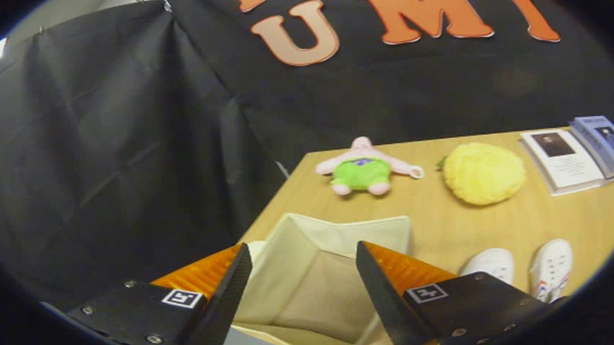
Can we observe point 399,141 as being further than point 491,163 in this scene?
Yes

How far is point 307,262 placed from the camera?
1.323ft

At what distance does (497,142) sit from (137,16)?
1.262 meters

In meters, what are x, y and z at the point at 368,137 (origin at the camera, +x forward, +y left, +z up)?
(0.780, -0.208, 0.134)

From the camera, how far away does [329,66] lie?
0.654 meters

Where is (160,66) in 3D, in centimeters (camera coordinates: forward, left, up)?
(65.1, 52.6, 43.5)

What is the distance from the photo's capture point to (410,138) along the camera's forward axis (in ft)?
2.341

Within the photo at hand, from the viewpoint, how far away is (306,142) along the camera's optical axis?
3.020 ft

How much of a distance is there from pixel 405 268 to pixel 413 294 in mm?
30

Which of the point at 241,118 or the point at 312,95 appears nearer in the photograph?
the point at 312,95

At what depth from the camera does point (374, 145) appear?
0.770 meters

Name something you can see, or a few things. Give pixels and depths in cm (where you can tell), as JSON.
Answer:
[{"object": "fluffy yellow round plush toy", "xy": [484, 173], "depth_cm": 33.0}, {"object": "booth wall", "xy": [106, 148], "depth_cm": 53.3}, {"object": "light wooden table", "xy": [468, 228], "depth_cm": 35.8}, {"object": "small blue-grey book", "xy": [604, 145]}, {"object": "white booklet", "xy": [560, 161]}, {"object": "cream fabric storage box", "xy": [308, 286], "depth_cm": 38.0}]

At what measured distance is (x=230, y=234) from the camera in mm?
953

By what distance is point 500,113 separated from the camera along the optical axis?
512 millimetres

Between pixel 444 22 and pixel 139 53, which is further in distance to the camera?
pixel 139 53

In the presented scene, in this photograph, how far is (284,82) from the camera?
2.478ft

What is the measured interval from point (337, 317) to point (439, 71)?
71.5 cm

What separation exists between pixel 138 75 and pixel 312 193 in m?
0.731
